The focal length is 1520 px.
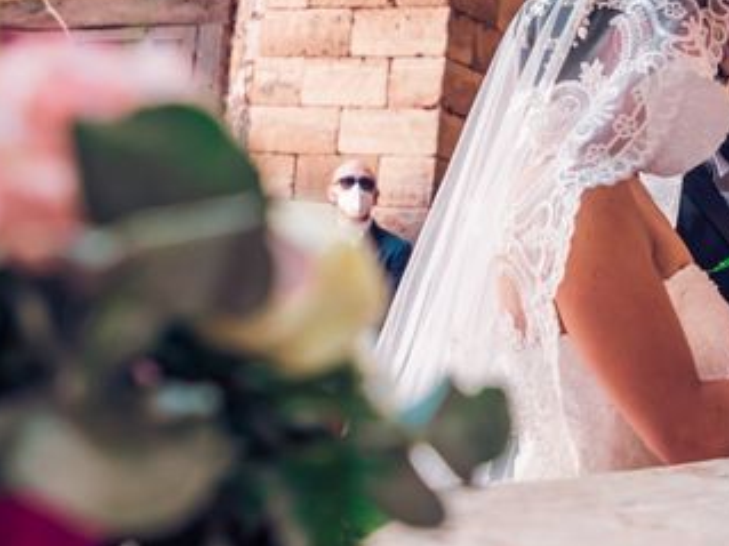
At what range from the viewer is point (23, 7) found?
7533 millimetres

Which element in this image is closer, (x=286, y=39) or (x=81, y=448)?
(x=81, y=448)

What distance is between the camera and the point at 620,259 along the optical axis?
210 centimetres

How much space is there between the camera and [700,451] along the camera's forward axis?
207cm

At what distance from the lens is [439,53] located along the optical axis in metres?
5.73

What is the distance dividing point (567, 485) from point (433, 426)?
2.45 feet

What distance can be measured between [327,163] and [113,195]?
5516 millimetres

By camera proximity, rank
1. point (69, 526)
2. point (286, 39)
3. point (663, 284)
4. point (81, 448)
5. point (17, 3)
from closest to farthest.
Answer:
point (81, 448)
point (69, 526)
point (663, 284)
point (286, 39)
point (17, 3)

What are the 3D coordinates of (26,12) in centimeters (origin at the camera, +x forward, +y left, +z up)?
(754, 167, 129)

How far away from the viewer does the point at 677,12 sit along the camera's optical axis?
7.47 feet

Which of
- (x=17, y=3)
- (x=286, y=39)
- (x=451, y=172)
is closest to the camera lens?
(x=451, y=172)

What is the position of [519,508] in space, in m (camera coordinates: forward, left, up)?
(1.14, -0.12, -0.18)

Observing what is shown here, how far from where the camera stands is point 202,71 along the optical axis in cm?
693

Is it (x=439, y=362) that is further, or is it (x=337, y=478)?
(x=439, y=362)

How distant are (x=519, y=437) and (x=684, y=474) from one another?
684 mm

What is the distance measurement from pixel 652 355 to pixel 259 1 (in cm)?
486

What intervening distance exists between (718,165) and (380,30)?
2.84m

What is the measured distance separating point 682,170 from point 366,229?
10.8 ft

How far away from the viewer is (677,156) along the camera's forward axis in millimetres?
2249

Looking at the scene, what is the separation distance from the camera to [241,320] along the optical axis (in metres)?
0.45

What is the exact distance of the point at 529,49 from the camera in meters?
2.53

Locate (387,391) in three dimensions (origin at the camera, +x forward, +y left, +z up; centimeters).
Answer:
(61, -1, -5)

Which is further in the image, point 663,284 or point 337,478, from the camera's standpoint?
point 663,284
